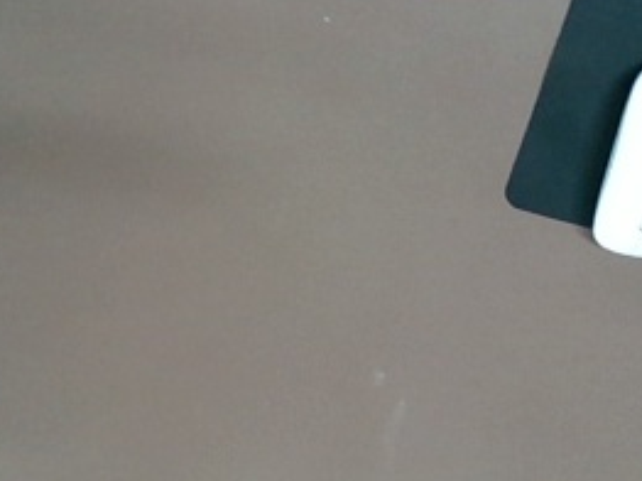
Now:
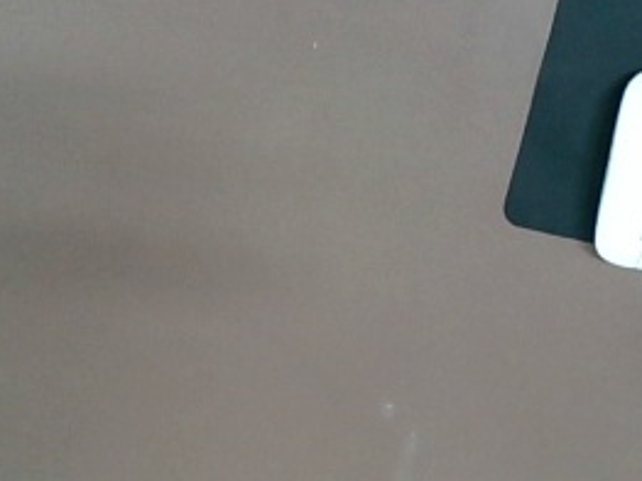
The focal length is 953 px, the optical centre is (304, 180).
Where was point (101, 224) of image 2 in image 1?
[102, 188]
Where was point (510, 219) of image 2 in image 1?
[511, 201]
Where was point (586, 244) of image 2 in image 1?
[584, 229]
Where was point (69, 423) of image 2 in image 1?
[63, 379]
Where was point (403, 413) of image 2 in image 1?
[393, 382]
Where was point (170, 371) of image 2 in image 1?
[165, 334]
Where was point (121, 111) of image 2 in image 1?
[126, 76]
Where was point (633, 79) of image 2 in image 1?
out of view
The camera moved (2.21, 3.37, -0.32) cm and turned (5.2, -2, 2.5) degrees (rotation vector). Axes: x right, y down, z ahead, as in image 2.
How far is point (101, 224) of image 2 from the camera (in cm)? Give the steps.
In image 1: (102, 188)
Lens distortion: small
With the camera's turn undone = (102, 188) rotated by (-5.2, 2, -2.5) degrees = (138, 283)
Shift in y = 283 - 224 = 59 px
Pixels from centre = 283 - 180 = 103 px
Depth = (focal length × move down - pixels from centre × move ahead) / shift = (953 × 3.37 - 103 × (-0.32)) / 59 = (3211.61 - (-32.96)) / 59 = 3244.57 / 59 = 55.0 cm
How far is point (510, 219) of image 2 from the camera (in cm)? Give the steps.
In image 1: (511, 201)
Lens distortion: small
With the camera's turn undone = (511, 201) rotated by (-5.2, 2, -2.5) degrees = (550, 279)
Shift in y = 279 - 219 = 60 px
Pixels from centre = 279 - 180 = 99 px
Depth = (focal length × move down - pixels from centre × move ahead) / shift = (953 × 3.37 - 99 × (-0.32)) / 60 = (3211.61 - (-31.68)) / 60 = 3243.29 / 60 = 54.1 cm
